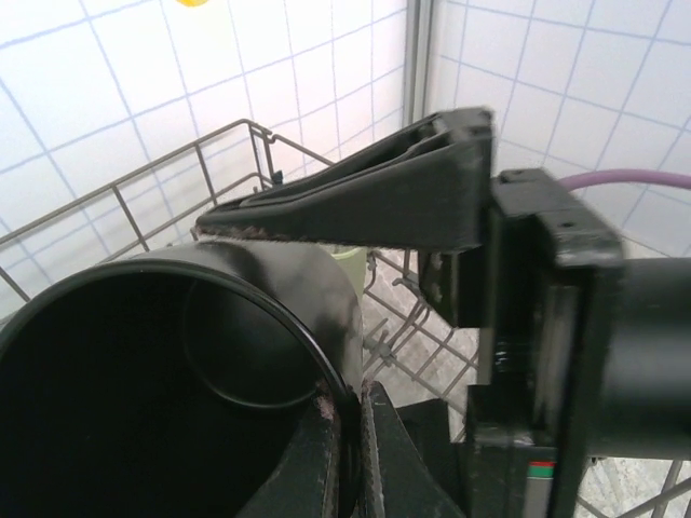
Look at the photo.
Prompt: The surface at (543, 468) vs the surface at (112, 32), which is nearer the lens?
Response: surface at (543, 468)

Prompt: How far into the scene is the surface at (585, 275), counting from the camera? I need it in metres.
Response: 0.083

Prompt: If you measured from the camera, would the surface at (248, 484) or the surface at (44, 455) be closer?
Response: surface at (44, 455)

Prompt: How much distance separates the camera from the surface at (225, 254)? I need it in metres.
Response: 0.095

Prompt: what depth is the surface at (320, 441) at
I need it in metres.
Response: 0.068

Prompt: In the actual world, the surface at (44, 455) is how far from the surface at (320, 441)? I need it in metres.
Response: 0.078

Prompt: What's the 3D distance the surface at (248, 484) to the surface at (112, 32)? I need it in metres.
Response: 0.390

